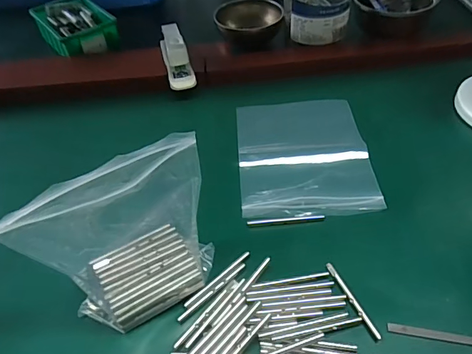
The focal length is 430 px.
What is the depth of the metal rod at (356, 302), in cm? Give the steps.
Edge pixels: (326, 263), (380, 340)
True size: about 8.2 cm
Apparent size = sqrt((380 - 326)^2 + (340 - 263)^2) = 94 px
Distance from the camera = focal length * true size / apparent size = 430 * 8.2 / 94 = 37.5 cm
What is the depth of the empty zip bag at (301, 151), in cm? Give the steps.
Edge pixels: (240, 195), (383, 195)
True size: about 17.0 cm
Apparent size = 383 - 240 = 143 px
Distance from the camera = focal length * true size / apparent size = 430 * 17.0 / 143 = 51.1 cm
